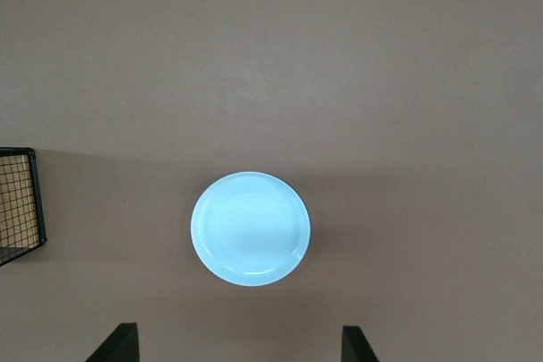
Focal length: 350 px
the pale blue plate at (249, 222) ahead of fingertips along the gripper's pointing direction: 39 cm.
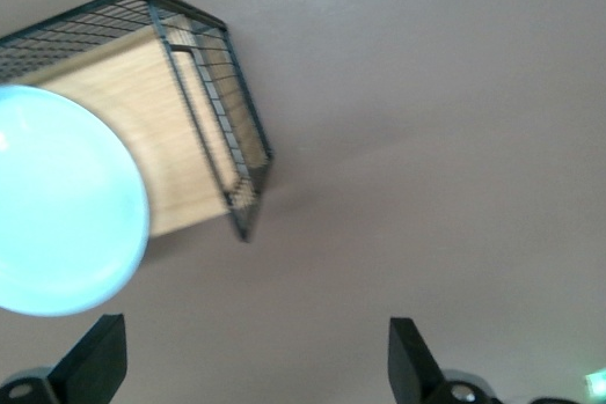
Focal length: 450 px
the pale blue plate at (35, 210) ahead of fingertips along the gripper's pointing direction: 20 cm.
